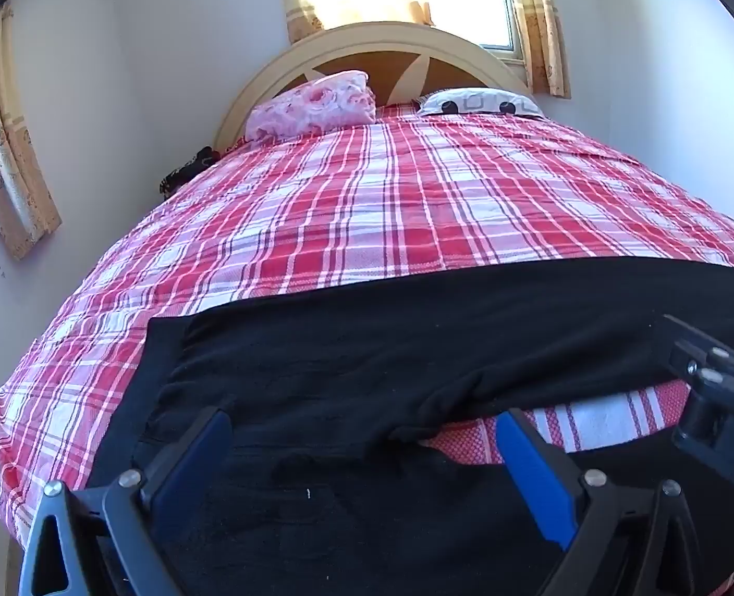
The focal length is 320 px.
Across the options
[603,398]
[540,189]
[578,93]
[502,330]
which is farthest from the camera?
[578,93]

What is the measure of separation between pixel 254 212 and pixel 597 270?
1.651ft

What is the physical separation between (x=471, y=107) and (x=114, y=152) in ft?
6.245

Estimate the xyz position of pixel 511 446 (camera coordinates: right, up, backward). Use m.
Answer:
(0.050, -0.050, -0.092)

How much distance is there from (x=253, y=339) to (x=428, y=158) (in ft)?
1.873

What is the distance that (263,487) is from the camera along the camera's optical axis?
0.151 m

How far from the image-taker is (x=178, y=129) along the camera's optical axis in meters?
1.540

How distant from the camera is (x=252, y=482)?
154mm

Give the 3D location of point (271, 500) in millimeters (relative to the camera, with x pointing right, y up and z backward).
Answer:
(-53, -112, -146)

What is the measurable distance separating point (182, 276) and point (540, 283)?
0.433 m

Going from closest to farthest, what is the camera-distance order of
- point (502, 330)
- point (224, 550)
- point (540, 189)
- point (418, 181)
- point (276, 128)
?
point (224, 550) → point (502, 330) → point (540, 189) → point (418, 181) → point (276, 128)

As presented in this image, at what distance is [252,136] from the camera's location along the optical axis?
1186 millimetres

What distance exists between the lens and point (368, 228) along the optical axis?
15.74 inches

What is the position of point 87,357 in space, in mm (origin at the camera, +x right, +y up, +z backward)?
(-353, -68, -282)

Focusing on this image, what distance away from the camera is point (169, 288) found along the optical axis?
0.375 m

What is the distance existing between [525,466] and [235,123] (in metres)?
1.981

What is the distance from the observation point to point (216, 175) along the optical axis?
0.906m

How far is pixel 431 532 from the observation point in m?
0.123

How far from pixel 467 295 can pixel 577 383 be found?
12.4 centimetres

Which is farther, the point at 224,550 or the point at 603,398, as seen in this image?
the point at 603,398

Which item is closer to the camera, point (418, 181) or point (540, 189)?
point (540, 189)

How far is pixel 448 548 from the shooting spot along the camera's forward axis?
0.380ft

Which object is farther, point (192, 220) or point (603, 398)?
point (192, 220)
